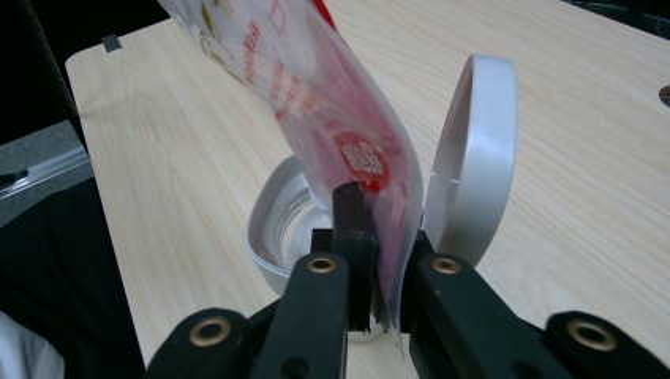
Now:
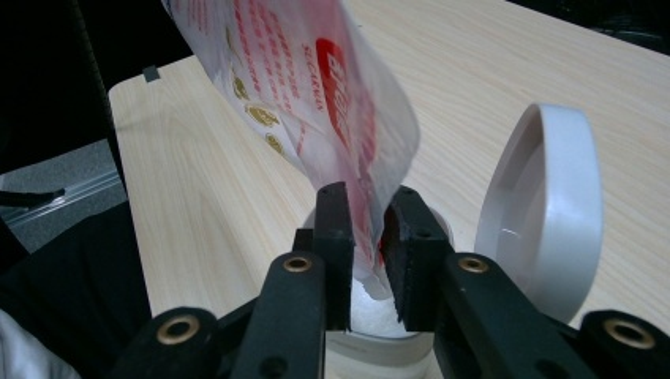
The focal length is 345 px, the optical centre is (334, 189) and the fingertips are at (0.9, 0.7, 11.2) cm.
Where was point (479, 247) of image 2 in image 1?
[431, 198]
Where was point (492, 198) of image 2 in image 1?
[443, 152]
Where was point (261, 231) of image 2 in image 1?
[230, 199]
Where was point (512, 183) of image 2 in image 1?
[461, 137]
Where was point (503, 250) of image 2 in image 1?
[451, 200]
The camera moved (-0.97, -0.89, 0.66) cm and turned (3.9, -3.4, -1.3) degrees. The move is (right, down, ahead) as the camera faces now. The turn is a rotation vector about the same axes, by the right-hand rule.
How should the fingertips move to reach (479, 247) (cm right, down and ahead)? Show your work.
Same point in image 1: (431, 198)
Lens distortion: small
Corrected for the turn = (431, 198) rotated by (-3.9, 3.4, 1.3) degrees = (453, 224)
Shift in x = 453 − 479 = -26 px
Pixels from centre = 453 − 334 = 119 px
Depth = (focal length × move right − pixels from centre × move ahead) / shift = (345 × (-0.97) − 119 × 0.66) / (-26) = (-334.65 − 78.54) / (-26) = -413.19 / (-26) = 15.9 cm
Right of the camera = (x − centre x) × depth / focal length = (479 − 334) × 15.9 / 345 = 6.7 cm
Down from the camera = (y − centre y) × depth / focal length = (247 − 189) × 15.9 / 345 = 2.7 cm
From the fingertips = (right, down, depth) − fingertips = (6.7, 2.7, 15.9) − (0.9, 0.7, 11.2) = (5.8, 2.0, 4.7) cm
Between the fingers? no
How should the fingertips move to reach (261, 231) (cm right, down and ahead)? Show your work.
Same point in image 1: (230, 199)
Lens distortion: small
Corrected for the turn = (230, 199) rotated by (-3.9, 3.4, 1.3) degrees = (251, 220)
Shift in y = 220 − 231 = -11 px
Pixels from centre = 220 − 189 = 31 px
Depth = (focal length × move down − pixels from centre × move ahead) / shift = (345 × (-0.89) − 31 × 0.66) / (-11) = (-307.05 − 20.46) / (-11) = -327.51 / (-11) = 29.8 cm
Right of the camera = (x − centre x) × depth / focal length = (261 − 334) × 29.8 / 345 = -6.3 cm
Down from the camera = (y − centre y) × depth / focal length = (231 − 189) × 29.8 / 345 = 3.6 cm
From the fingertips = (right, down, depth) − fingertips = (-6.3, 3.6, 29.8) − (0.9, 0.7, 11.2) = (-7.2, 2.9, 18.6) cm
Between the fingers? no
